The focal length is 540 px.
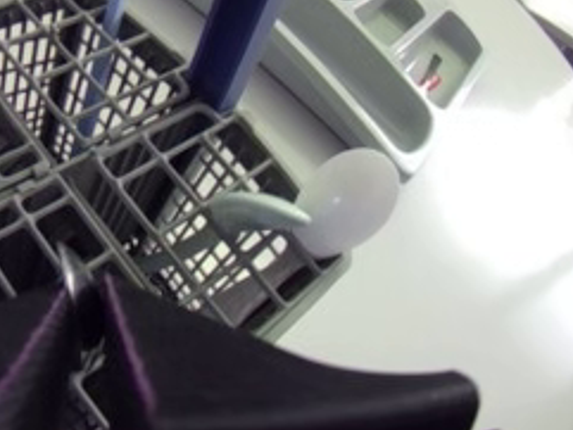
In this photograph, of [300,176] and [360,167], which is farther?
[300,176]

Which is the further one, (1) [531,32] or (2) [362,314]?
(1) [531,32]

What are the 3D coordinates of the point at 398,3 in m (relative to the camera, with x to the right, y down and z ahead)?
(0.121, -0.198, 0.499)

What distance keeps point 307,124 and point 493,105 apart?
10.84 inches

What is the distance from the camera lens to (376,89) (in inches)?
16.52

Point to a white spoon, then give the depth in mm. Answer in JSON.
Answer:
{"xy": [353, 198], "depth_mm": 151}

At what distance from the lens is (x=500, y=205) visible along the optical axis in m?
0.46

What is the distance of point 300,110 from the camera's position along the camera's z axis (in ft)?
1.27

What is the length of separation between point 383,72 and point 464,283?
169 mm

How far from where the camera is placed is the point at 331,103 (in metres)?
0.36

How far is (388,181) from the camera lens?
0.494 feet

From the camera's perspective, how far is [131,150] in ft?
0.51

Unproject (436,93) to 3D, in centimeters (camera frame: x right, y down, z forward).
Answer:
(14.6, -10.6, 49.0)

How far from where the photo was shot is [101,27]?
0.17 meters

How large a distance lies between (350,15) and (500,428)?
32.2cm

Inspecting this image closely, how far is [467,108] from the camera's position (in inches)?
20.20

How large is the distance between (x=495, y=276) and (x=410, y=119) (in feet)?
0.46

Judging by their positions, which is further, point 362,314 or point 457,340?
point 457,340
